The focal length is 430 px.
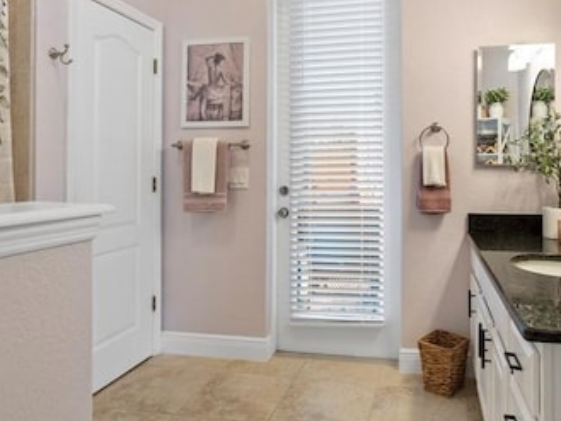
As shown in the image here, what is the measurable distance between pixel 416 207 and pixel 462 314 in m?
0.66

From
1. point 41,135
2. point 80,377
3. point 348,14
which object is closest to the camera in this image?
point 80,377

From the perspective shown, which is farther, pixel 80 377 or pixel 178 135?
pixel 178 135

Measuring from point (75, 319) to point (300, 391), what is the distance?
4.89ft

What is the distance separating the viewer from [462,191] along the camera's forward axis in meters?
2.30

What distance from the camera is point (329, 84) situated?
2574 mm

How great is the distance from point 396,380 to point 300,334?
673 mm

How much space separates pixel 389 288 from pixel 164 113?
70.8 inches

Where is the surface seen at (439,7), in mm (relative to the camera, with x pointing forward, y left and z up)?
(2231, -915, 1168)

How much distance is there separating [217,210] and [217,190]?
0.46 feet

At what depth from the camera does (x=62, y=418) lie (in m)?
1.19

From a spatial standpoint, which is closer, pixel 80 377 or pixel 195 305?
pixel 80 377

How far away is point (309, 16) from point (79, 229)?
6.61 feet

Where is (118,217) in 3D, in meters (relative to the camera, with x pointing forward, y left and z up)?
(2.57, 0.87, -0.02)

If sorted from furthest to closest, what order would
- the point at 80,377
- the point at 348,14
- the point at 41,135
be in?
the point at 348,14, the point at 41,135, the point at 80,377

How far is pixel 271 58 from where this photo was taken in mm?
2599

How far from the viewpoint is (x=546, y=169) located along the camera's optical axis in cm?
201

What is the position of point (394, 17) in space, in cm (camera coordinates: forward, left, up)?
(241, -70, 118)

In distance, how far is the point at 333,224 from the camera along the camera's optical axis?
2662mm

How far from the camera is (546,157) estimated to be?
6.60 feet

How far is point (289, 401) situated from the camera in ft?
7.51

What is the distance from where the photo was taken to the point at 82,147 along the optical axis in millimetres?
2284
